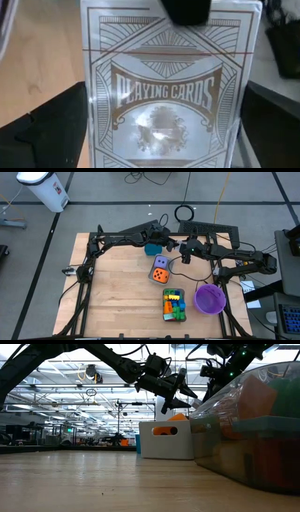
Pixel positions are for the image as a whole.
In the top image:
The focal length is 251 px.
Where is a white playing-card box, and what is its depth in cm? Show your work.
Position in the image: (165, 93)
Opposite edges: (88, 90), (243, 90)
Span in the image = 243 - 88 = 155 px
True span ~ 6.1 cm
Distance from the camera = focal length * true span / span in the image = 251 * 6.1 / 155 = 9.9 cm
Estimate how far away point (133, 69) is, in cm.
9.5
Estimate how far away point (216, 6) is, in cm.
8.8
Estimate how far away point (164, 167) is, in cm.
10.9
